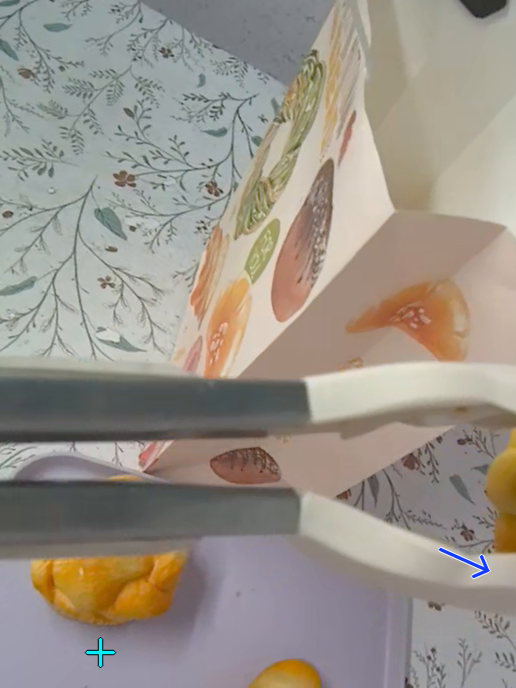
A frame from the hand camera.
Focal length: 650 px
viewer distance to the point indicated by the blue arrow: 9.4 centimetres
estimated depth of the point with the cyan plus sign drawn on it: 35.8 centimetres
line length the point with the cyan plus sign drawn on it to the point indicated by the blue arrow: 32.6 centimetres
